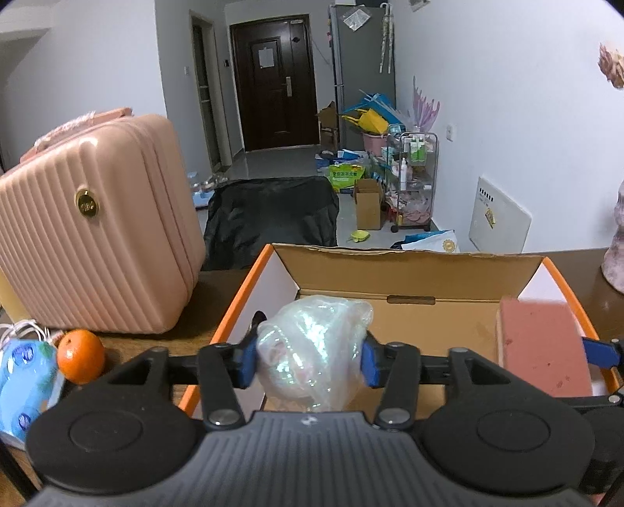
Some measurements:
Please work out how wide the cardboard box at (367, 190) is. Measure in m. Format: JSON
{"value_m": 0.167}
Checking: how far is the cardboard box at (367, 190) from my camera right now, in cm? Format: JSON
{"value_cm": 189.8}
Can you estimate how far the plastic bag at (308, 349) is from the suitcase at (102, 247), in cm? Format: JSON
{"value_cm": 22.5}
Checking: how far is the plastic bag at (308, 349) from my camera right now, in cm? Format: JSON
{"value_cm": 11.2}
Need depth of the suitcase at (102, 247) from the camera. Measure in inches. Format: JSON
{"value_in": 8.7}
